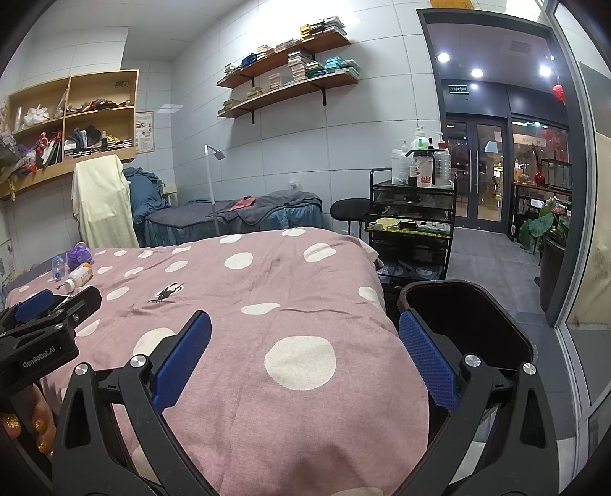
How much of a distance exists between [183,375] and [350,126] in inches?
60.28

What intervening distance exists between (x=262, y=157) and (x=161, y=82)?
234.6cm

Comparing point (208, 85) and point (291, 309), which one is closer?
point (291, 309)

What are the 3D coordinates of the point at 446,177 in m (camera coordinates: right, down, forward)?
(0.533, -0.263, 0.756)

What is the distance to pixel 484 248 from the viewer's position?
2625mm

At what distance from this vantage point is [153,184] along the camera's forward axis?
2322 mm

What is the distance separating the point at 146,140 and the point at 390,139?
290.4 cm

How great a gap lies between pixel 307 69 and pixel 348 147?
598mm

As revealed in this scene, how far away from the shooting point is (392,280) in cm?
88.9

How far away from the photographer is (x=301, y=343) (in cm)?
22.7

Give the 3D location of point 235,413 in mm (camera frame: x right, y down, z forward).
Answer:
(-59, 138, 153)

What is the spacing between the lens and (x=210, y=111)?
2021 millimetres

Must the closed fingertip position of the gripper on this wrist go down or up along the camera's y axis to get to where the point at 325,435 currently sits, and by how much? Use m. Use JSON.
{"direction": "down", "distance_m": 0.112}

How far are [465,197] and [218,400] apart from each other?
4.615 metres

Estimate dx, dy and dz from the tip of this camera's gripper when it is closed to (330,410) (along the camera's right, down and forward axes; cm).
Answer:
(1.9, 10.0, 3.2)

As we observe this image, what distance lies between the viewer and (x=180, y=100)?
2294 mm

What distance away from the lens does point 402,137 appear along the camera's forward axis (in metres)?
1.180

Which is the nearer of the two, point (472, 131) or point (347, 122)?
point (347, 122)

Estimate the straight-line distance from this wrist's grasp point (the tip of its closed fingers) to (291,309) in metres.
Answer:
0.196

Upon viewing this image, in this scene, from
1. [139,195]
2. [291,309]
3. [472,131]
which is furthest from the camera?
[472,131]

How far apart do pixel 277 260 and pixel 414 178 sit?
25.59 inches

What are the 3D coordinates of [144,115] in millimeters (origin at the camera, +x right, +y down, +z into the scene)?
(-2142, -1736, 2199)

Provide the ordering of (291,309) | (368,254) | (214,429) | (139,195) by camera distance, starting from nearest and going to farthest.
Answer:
1. (214,429)
2. (291,309)
3. (368,254)
4. (139,195)

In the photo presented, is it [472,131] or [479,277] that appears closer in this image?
[479,277]

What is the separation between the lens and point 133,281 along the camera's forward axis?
1.631 ft

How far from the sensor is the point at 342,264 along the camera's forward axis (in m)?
0.447

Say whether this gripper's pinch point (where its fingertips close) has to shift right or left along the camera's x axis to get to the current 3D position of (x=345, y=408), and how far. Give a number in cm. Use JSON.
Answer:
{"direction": "right", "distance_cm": 3.2}
